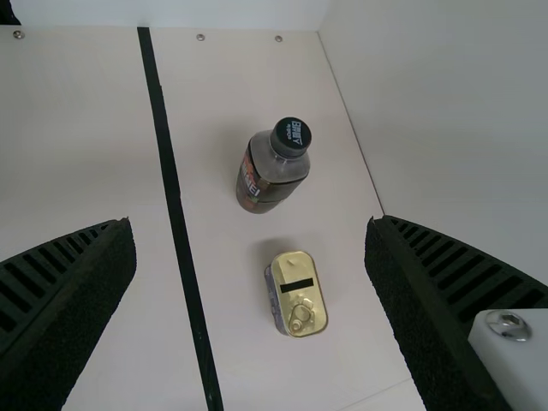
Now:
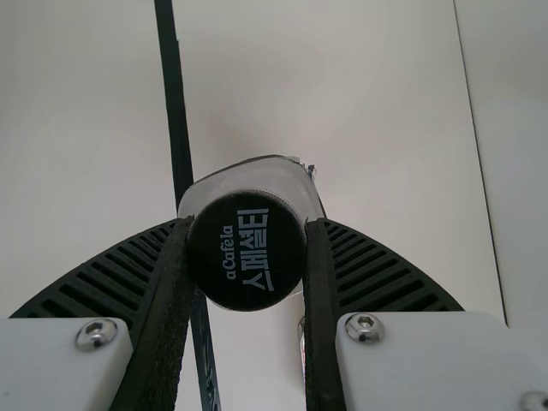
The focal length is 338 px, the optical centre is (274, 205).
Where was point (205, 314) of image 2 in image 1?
[193, 269]
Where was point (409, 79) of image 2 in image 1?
[315, 113]
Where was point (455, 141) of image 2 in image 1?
[348, 149]
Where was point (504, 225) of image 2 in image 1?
[386, 195]
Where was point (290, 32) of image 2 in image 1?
[237, 84]
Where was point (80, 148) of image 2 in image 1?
[87, 152]
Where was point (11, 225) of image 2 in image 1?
[24, 209]
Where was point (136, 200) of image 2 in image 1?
[134, 188]
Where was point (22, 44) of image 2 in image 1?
[40, 82]
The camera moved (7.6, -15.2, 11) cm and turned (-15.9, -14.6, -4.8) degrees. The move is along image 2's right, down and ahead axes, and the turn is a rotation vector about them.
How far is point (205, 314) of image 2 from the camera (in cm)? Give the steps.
Same point in image 1: (193, 269)
Lens distortion: small
With the camera's turn undone = (193, 269) rotated by (15.9, 14.6, 4.8) degrees = (281, 170)
Disparity in y = 170 - 314 = -144 px
Pixels from centre = 170 - 205 = -35 px
Depth = (focal length * move down - pixels from centre * move ahead) / disparity = (338 * (-15.2) - (-35) * 11) / (-144) = (-5137.6 - (-385)) / (-144) = -4752.6 / (-144) = 33.0 cm
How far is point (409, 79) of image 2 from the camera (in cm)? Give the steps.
Same point in image 1: (315, 113)
Lens distortion: small
With the camera's turn undone = (315, 113) rotated by (15.9, 14.6, 4.8) degrees = (434, -3)
Disparity in y = -3 - 79 = -82 px
Pixels from centre = -3 - 205 = -208 px
Depth = (focal length * move down - pixels from centre * move ahead) / disparity = (338 * (-15.2) - (-208) * 11) / (-82) = (-5137.6 - (-2288)) / (-82) = -2849.6 / (-82) = 34.8 cm
